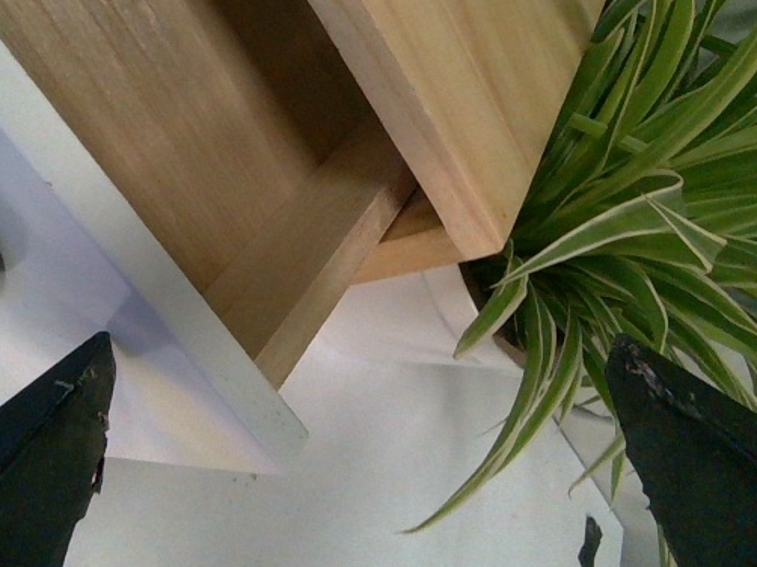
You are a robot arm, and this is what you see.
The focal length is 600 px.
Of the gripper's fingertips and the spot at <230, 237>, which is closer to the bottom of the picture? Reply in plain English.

The gripper's fingertips are nearer the bottom of the picture than the spot at <230, 237>.

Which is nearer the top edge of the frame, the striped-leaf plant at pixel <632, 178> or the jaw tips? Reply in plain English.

The striped-leaf plant at pixel <632, 178> is nearer the top of the frame than the jaw tips.

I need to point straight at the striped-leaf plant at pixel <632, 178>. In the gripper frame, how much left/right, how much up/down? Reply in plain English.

Move 0.122 metres to the right and 0.036 metres down.

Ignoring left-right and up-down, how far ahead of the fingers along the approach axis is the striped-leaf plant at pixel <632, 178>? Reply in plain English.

Roughly 0.135 metres.

